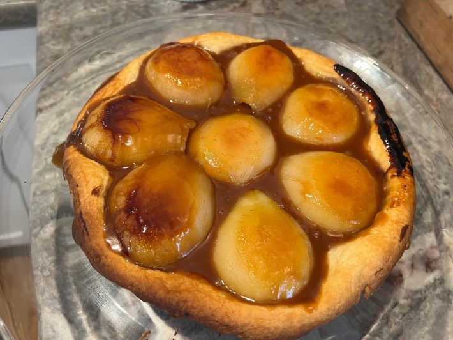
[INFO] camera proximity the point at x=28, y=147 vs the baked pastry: The baked pastry.
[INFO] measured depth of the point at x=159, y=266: 378 mm.
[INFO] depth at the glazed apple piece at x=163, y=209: 375 mm.
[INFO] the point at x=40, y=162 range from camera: 504 mm.
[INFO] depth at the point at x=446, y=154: 506 mm.
